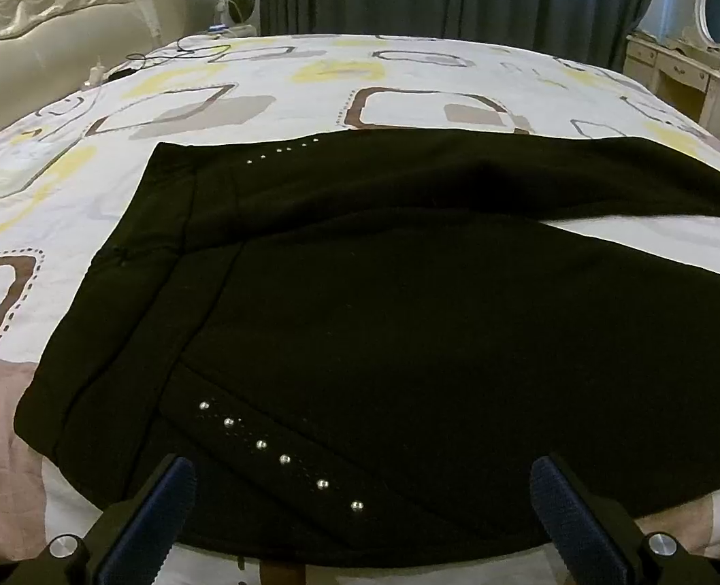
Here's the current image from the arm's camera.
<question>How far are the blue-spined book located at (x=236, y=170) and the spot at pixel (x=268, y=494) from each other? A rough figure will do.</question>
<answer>No blue-spined book in this image</answer>
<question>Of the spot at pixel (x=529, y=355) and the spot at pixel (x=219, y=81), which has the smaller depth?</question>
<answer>The spot at pixel (x=529, y=355)</answer>
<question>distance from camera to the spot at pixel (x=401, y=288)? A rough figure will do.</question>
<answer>0.24 metres</answer>
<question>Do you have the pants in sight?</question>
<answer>Yep</answer>
